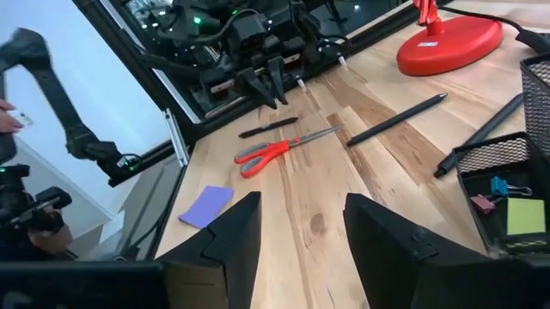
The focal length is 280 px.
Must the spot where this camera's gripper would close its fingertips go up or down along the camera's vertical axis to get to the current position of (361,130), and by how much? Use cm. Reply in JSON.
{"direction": "up", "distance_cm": 5.4}

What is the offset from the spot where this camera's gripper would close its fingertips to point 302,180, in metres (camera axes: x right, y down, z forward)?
(0.019, 0.015, 0.272)

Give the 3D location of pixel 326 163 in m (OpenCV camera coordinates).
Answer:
(0.062, 0.011, 0.384)

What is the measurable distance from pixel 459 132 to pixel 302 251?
0.216 meters

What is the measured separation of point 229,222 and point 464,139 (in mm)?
306

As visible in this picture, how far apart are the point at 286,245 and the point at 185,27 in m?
0.369

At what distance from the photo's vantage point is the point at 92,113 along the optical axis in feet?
8.559

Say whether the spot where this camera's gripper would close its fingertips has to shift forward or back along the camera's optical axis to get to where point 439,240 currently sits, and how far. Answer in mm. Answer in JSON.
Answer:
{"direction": "back", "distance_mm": 42}

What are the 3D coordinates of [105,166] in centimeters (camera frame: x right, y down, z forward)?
(-44.6, 2.8, 71.0)

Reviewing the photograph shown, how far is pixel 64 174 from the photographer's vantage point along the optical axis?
7.963 feet

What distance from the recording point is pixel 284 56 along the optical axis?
456 mm

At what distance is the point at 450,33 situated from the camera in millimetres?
441

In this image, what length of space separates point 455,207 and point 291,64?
32.7cm

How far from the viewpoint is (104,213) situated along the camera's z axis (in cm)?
257.4

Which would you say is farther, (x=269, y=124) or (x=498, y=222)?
(x=269, y=124)

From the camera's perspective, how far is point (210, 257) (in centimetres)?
6.0

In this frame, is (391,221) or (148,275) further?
(391,221)

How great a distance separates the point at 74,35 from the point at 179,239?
2.863 meters

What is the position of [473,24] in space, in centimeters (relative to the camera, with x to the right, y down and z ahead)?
(29.8, -20.3, 42.8)

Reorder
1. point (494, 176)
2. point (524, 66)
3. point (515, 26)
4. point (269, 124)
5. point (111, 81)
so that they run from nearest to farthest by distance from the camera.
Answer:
point (524, 66)
point (494, 176)
point (515, 26)
point (269, 124)
point (111, 81)

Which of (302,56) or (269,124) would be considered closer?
(302,56)

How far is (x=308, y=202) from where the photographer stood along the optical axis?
34.0 centimetres

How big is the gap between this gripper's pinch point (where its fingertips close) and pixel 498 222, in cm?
19.4

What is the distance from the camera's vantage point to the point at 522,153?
0.232 meters

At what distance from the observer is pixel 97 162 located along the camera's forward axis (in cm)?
69.6

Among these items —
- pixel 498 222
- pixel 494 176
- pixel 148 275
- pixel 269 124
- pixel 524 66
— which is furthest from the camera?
pixel 269 124

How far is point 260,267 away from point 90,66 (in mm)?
2968
